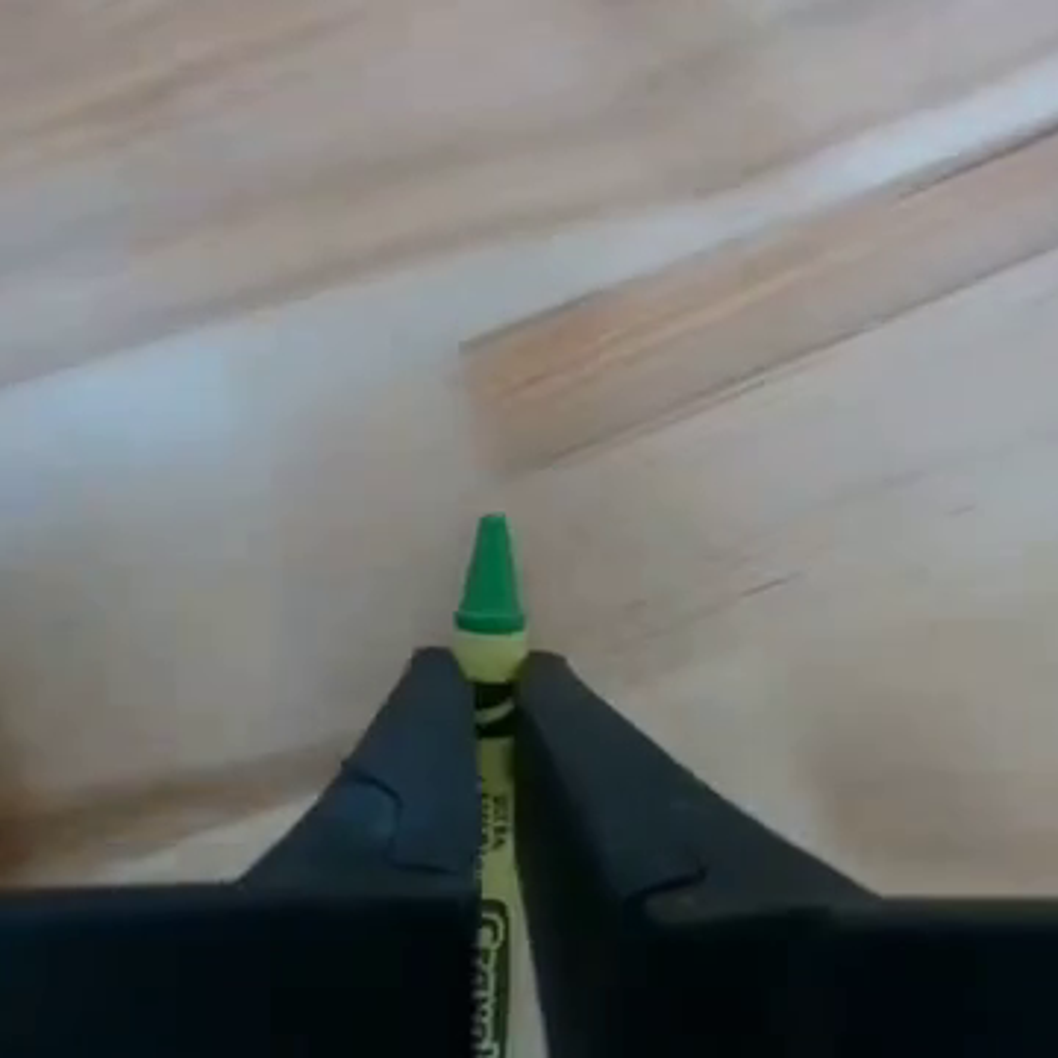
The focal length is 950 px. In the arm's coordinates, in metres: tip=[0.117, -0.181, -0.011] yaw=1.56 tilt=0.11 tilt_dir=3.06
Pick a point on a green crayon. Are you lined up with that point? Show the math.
Green crayon: pixel (492, 601)
Going straight down, the gripper lands at: (506, 702)
Error right in the image ≈ -0.002 m
Error up in the image ≈ 0.014 m
Image right, in the arm's axes = (cos(yaw), sin(yaw)) = (cos(1.56), sin(1.56)) = (0.011, 1.000)
Image up, in the arm's axes = (-sin(yaw), cos(yaw)) = (-1.000, 0.011)
Move = error right × image right + error up × image up = -0.002 × (0.011, 1.000) + 0.014 × (-1.000, 0.011) = (-0.014, -0.002) m
Target = tip + move = (0.117, -0.181) + (-0.014, -0.002) = (0.103, -0.183) m
Length of the move = √((-0.014)² + (-0.002)²) = 0.014 m
Lined up (within 0.02 m)? 0.014 < 0.02, so yes
